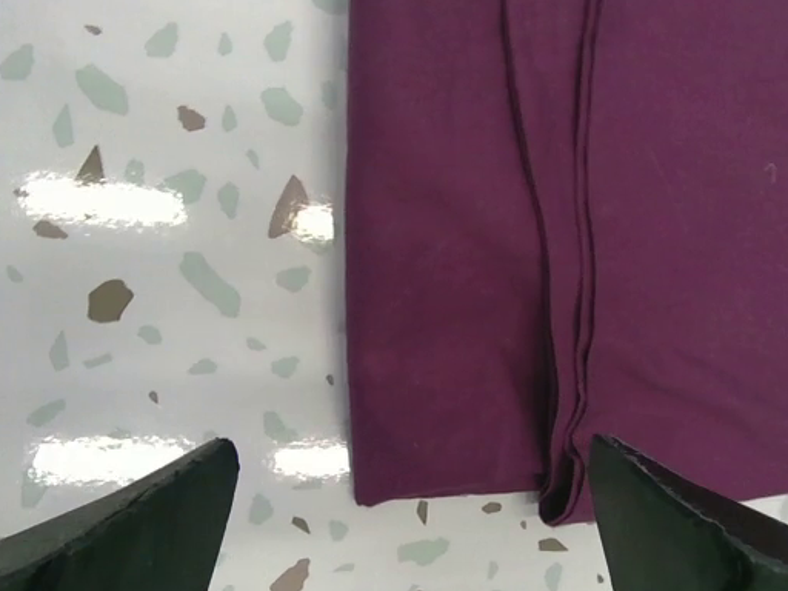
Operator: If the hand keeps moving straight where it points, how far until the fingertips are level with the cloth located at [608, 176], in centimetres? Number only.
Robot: 14.8
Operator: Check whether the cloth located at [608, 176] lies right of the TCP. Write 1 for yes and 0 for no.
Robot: 1
